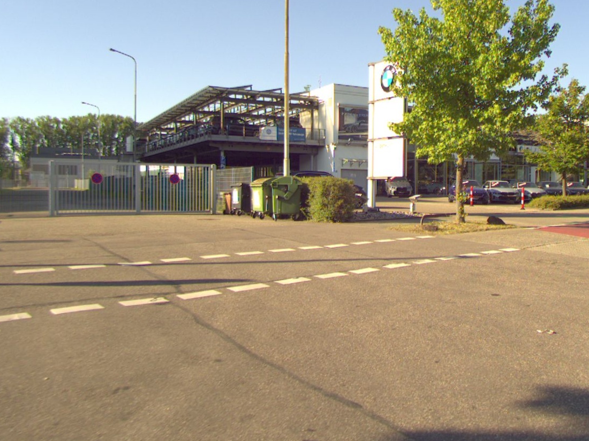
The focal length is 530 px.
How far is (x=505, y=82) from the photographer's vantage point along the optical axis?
45.1 feet

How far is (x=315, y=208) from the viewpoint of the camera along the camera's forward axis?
55.6 feet

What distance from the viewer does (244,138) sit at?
41903 mm

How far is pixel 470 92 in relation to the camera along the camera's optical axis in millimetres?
14861

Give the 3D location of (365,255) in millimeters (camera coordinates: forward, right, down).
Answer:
(9609, 1300, 602)

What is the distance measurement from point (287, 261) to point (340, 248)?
1.88 meters

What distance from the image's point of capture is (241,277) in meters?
7.65

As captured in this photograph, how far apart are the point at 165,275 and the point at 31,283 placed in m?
1.62

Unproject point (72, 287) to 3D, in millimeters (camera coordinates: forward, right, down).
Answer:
(6810, -2678, 777)

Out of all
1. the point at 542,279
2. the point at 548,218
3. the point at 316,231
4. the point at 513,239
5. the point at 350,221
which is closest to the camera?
the point at 542,279

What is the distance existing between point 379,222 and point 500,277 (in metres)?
8.44

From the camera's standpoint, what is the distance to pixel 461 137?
14.1 m

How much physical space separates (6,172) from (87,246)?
12531 millimetres

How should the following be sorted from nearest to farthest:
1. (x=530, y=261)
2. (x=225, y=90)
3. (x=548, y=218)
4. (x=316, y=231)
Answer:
(x=530, y=261) → (x=316, y=231) → (x=548, y=218) → (x=225, y=90)

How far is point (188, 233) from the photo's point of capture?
1279 cm

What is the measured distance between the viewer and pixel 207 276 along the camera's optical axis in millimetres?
7709

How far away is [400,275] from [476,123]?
10841 mm

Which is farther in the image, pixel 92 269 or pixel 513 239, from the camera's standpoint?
pixel 513 239

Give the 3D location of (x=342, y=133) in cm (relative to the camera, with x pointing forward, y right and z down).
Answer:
(4352, 399, -689)

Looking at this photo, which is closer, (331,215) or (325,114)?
(331,215)

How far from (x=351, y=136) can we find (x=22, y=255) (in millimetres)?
36670

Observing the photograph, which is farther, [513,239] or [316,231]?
[316,231]

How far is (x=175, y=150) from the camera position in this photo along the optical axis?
187ft
